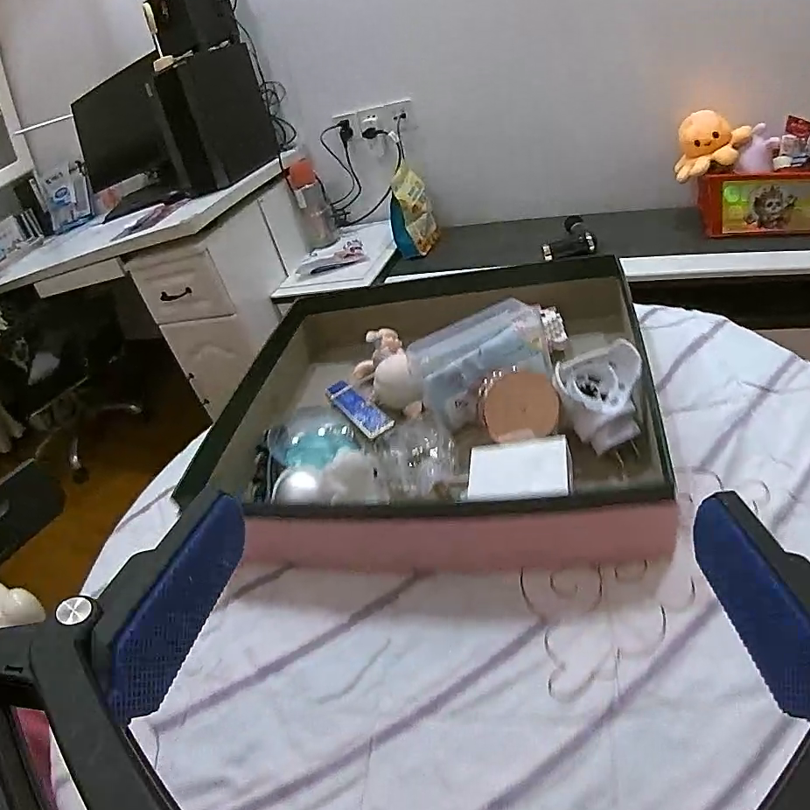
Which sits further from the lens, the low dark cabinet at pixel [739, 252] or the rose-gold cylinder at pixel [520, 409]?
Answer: the low dark cabinet
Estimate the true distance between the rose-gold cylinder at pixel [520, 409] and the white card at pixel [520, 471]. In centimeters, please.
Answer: 4.5 cm
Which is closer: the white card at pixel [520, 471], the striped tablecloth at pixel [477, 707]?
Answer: the striped tablecloth
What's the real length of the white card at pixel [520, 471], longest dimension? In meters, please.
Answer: 0.050 m
